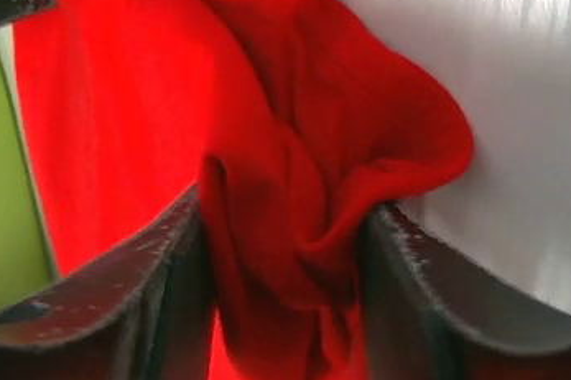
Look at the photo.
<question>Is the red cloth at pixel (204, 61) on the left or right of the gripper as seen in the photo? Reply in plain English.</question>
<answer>Left for the red cloth.</answer>
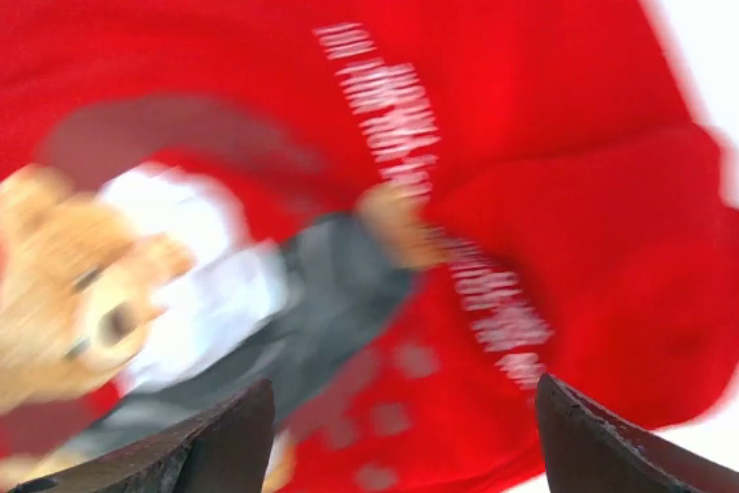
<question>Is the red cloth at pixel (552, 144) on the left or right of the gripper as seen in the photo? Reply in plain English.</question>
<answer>Right for the red cloth.</answer>
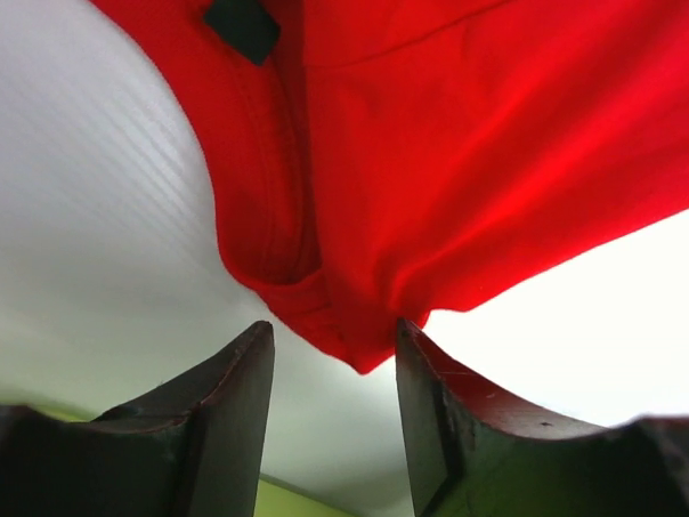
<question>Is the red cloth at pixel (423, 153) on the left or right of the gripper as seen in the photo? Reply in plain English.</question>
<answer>Right for the red cloth.</answer>
